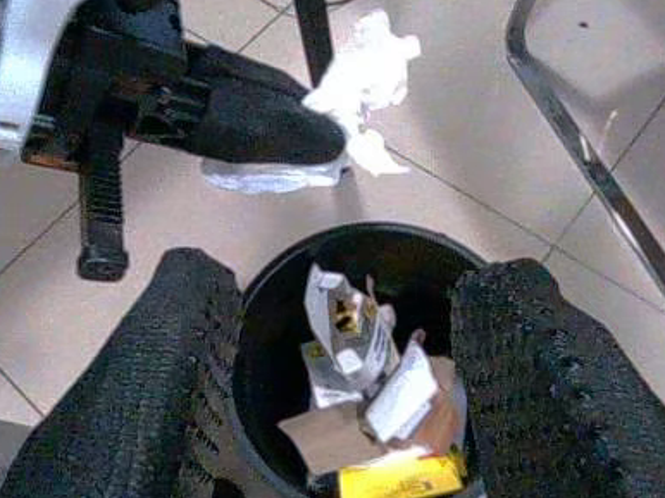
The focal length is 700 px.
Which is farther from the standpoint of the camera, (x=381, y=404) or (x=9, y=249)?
(x=9, y=249)

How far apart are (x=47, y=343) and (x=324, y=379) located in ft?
1.299

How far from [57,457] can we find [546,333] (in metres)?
0.050

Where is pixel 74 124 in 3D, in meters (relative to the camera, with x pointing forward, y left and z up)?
(0.177, 0.066, 0.032)

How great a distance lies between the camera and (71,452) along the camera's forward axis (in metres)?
0.061

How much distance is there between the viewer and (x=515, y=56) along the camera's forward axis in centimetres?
93.4

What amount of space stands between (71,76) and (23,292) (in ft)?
2.542

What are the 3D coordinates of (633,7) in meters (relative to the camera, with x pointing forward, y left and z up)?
(0.956, -0.407, 0.327)

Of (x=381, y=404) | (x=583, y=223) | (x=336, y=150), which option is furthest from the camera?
(x=583, y=223)

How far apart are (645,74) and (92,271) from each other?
0.888m

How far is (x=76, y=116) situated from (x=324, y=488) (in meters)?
0.469

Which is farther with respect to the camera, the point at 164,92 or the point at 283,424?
the point at 283,424

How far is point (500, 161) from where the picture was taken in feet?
2.895

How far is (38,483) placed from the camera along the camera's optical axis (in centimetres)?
5.9

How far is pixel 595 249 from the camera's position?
0.823 meters

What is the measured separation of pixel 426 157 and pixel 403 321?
0.304 metres

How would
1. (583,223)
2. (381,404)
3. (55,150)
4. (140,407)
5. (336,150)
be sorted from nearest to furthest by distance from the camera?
(140,407) < (55,150) < (336,150) < (381,404) < (583,223)

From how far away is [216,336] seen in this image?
8.3 centimetres

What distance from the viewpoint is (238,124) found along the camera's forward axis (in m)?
0.206

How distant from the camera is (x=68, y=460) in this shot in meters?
0.060

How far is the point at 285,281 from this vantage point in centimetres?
59.2

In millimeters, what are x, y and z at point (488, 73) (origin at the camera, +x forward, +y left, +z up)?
(933, -206, 234)

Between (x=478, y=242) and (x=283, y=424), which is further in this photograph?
(x=478, y=242)
